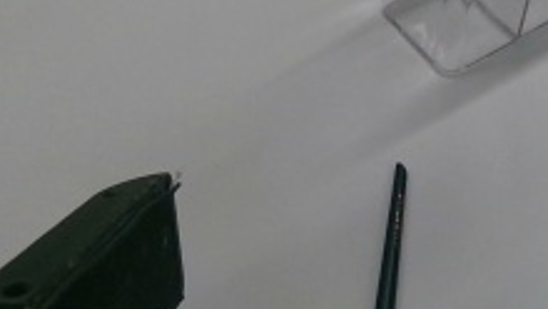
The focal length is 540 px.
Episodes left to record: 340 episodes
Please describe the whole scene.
The view looks onto a plain, pale grey surface that is mostly empty. A dark gripper finger reaches in from the lower left, and a slim dark object rises from the bottom edge on the right. The corner of a clear plastic container shows at the top right, with soft shadows nearby.

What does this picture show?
A thin dark stick-like object and part of a clear plastic container lie on a pale surface, with a dark gripper finger in the lower left.

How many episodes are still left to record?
There are 340 episodes left to record.

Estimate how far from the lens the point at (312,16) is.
28.6 cm.

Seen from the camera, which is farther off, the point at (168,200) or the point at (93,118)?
The point at (93,118).

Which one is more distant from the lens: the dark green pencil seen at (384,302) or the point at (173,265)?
The dark green pencil seen at (384,302).

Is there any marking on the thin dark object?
Yes, it has a line of small, light marks running along its length, too blurry to read.

